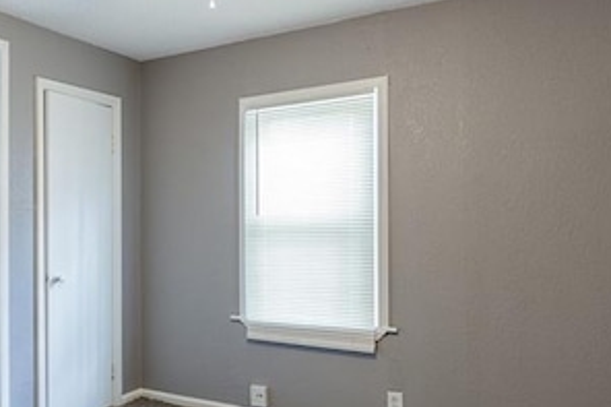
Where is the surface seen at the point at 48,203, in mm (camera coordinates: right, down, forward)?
(-1533, -3, 3608)

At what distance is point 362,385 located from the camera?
3770mm

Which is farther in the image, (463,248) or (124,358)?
(124,358)

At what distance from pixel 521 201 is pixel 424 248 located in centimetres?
53

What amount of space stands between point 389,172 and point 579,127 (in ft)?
2.99

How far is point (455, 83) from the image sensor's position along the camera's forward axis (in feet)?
11.9

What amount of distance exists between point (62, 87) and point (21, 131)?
452mm

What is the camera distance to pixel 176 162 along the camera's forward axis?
4332mm

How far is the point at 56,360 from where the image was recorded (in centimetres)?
363

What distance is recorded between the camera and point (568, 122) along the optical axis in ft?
11.1

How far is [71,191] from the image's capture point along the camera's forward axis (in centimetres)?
380

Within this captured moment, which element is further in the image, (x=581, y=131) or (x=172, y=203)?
(x=172, y=203)

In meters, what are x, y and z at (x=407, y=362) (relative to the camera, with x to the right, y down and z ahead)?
(0.54, 0.88, 3.67)

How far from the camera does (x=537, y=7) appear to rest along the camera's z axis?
348 centimetres

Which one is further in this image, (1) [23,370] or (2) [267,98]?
(2) [267,98]

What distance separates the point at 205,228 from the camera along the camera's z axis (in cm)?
422

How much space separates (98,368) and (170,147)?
1.58 meters

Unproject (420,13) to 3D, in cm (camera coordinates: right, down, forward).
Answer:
(58, -102, 372)

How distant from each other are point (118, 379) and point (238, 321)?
94cm

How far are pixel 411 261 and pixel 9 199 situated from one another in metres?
2.25

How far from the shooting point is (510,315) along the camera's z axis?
3.47 m
